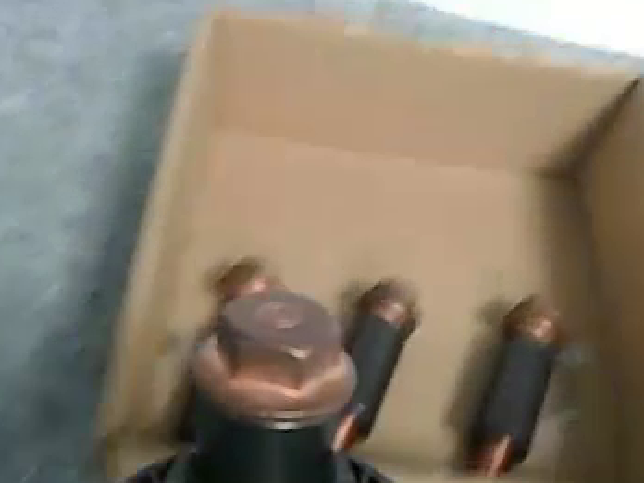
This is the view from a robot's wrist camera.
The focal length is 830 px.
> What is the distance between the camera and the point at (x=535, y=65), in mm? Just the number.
287
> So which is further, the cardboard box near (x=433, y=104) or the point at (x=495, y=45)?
point at (x=495, y=45)
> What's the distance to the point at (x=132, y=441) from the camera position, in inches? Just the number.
7.2
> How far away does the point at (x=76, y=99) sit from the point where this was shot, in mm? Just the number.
317
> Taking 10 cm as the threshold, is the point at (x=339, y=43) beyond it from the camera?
Yes.
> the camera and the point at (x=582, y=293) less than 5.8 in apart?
No.
